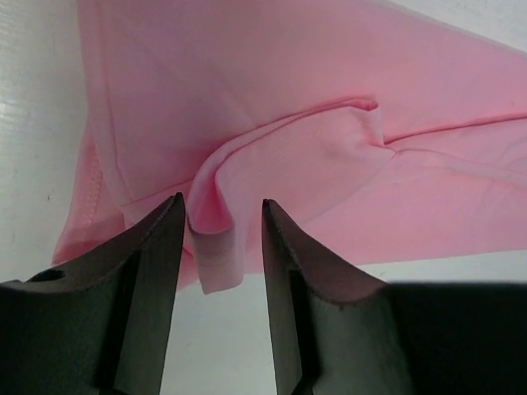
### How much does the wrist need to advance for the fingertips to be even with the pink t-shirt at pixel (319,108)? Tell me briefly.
0.080 m from the fingertips.

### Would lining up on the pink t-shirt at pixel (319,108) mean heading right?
Yep

